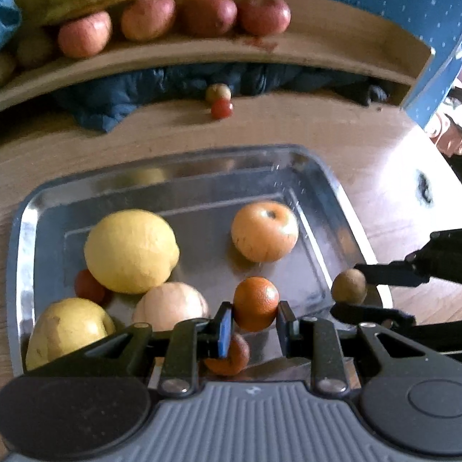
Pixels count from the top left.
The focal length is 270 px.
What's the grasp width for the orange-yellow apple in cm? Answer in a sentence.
I'd say 5.0 cm.
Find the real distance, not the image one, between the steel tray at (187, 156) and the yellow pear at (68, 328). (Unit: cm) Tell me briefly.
approx 17.2 cm
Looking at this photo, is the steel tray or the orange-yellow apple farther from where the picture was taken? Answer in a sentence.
The steel tray, it's more distant.
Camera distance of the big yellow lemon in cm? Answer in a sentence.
The camera is 14.4 cm from the big yellow lemon.
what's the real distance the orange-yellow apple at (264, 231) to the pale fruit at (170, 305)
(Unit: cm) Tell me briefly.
Best guess: 7.8 cm.
